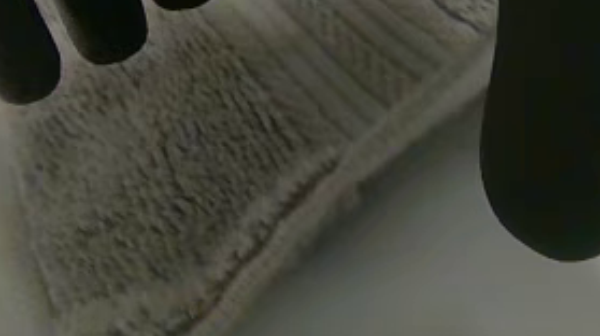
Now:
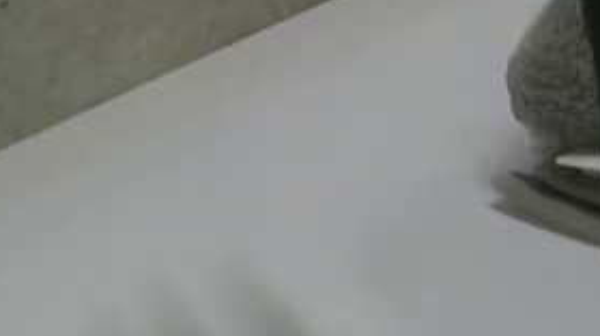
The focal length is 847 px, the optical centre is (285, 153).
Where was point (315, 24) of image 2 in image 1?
out of view
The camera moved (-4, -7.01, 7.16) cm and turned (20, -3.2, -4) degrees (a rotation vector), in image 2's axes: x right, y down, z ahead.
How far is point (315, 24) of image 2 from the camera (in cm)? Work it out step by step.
Match in image 1: out of view, so can't triangulate
Depth ≈ 67.5 cm
